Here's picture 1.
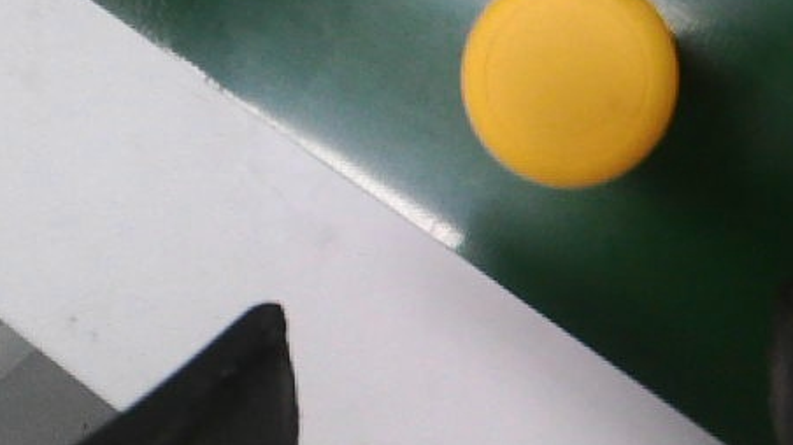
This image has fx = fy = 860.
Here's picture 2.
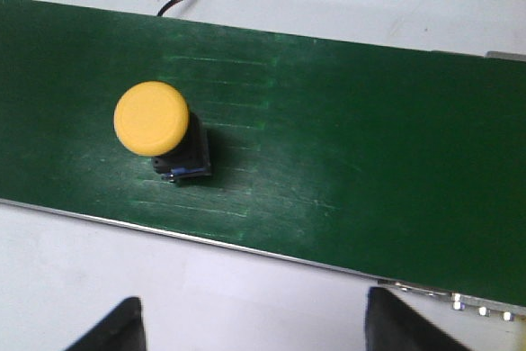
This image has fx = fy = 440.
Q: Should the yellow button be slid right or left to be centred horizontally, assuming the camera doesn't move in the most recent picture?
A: Right
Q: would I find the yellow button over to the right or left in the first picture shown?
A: Right
